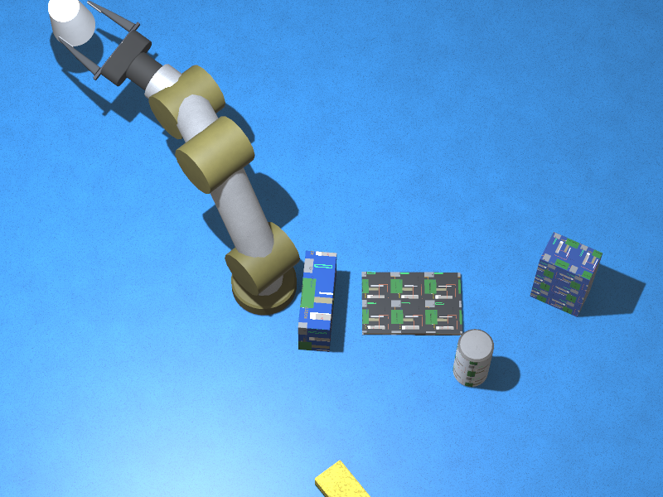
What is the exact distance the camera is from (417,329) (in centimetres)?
295.7

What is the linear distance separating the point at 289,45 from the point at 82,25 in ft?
1.792

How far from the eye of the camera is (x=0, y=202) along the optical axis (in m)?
3.091

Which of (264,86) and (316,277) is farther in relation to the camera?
(264,86)

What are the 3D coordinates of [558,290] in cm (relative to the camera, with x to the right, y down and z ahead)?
(42.8, 7.9, 292.8)

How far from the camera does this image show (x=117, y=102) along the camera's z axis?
320.4cm

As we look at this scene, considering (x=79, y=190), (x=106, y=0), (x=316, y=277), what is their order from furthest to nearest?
(x=106, y=0) → (x=79, y=190) → (x=316, y=277)

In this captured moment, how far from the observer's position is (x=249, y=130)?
3.175m

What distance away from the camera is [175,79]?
2828mm

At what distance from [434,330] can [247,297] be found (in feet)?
1.184

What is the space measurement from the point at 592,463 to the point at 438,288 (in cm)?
44.3

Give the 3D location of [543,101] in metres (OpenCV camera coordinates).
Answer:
(0.437, -0.304, 3.213)

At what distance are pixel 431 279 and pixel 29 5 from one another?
106.4cm

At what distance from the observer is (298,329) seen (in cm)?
286.4

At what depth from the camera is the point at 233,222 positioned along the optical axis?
2.798 m

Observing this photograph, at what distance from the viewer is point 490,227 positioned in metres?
3.073

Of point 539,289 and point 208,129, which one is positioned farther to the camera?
point 539,289

